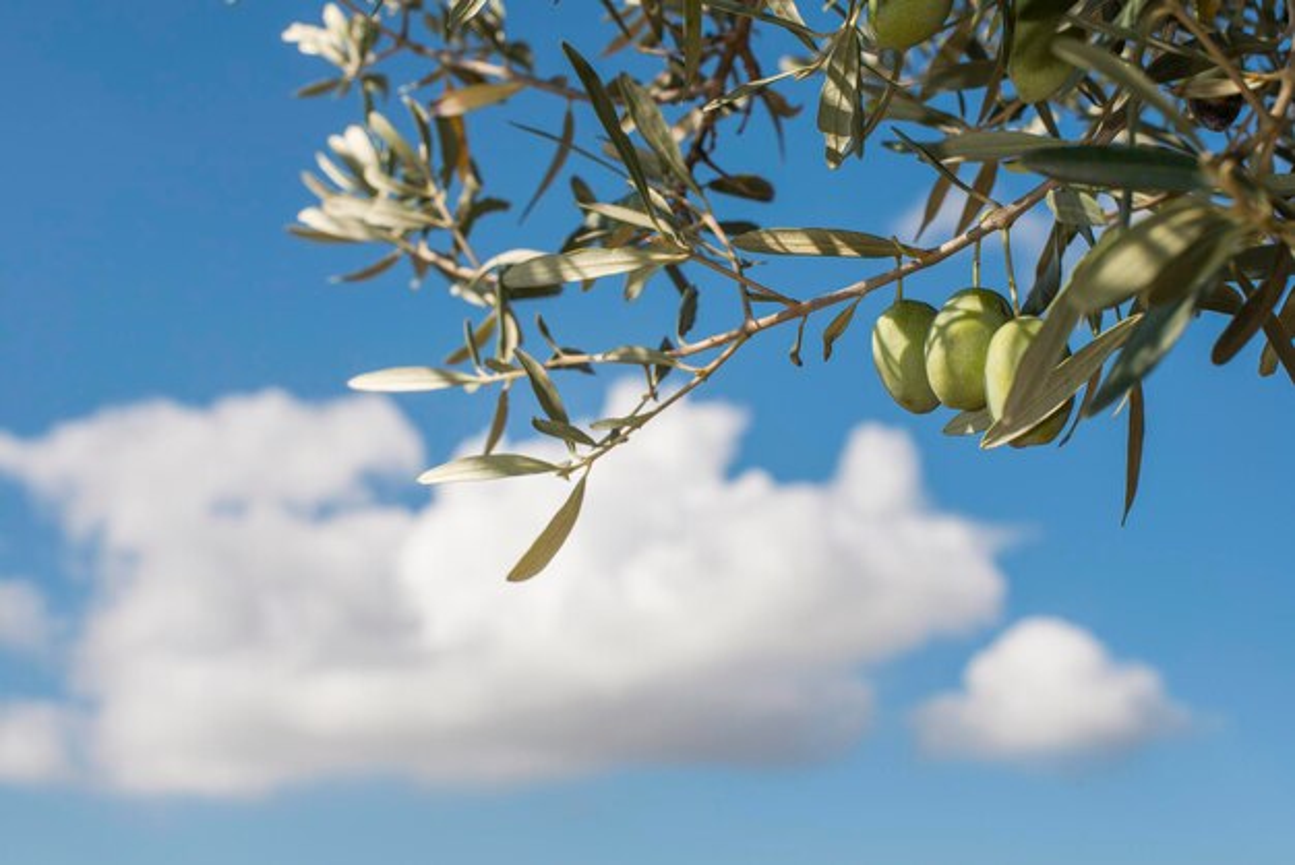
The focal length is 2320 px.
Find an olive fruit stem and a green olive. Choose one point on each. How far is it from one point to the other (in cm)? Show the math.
Olive fruit stem: at (1010, 270), depth ≈ 48.6 cm
Green olive: at (1006, 377), depth ≈ 45.4 cm
Gap in the image plane ≈ 2.4 cm
Depth gap = 48.6 - 45.4 = 3.2 cm
Straight-line distance = √(gap in the image plane² + depth gap²) = √(2.4² + 3.2²) = 4.0 cm
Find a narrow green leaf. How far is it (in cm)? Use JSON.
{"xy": [586, 265], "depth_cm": 49.3}
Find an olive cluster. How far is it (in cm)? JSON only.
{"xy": [958, 356], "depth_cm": 47.7}
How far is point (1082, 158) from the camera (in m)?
0.376
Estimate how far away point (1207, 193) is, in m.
0.382
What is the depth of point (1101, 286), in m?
0.364
